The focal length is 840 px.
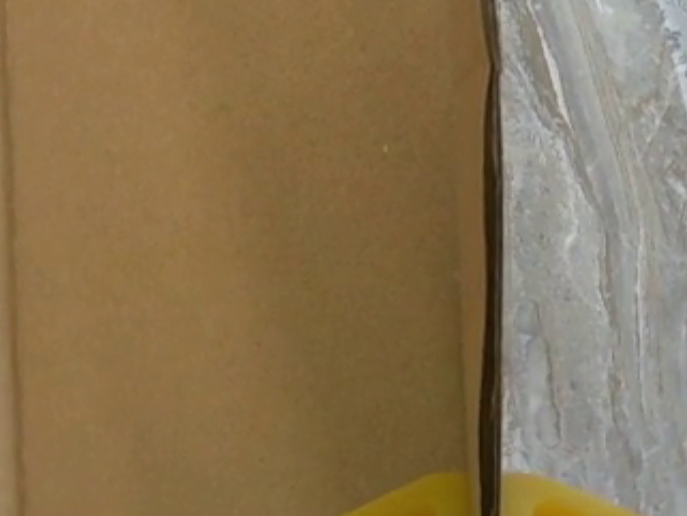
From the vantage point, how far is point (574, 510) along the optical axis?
80 mm

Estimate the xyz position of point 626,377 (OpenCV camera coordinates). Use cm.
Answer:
(14.5, 6.2, 41.7)

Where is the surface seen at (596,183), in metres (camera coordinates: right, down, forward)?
(0.127, -0.037, 0.407)

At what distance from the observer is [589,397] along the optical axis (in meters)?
0.40

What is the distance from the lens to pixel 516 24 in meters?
0.38

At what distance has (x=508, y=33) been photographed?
1.221 ft

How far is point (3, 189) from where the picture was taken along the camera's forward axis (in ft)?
0.79

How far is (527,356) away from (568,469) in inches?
2.45

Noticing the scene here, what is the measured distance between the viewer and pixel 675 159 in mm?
450

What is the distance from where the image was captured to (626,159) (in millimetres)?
422

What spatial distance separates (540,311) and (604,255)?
0.06 metres

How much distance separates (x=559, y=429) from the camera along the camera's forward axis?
15.17 inches

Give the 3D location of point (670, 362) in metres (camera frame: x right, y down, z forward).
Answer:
(0.179, 0.058, 0.442)

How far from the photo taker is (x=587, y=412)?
39.8 cm
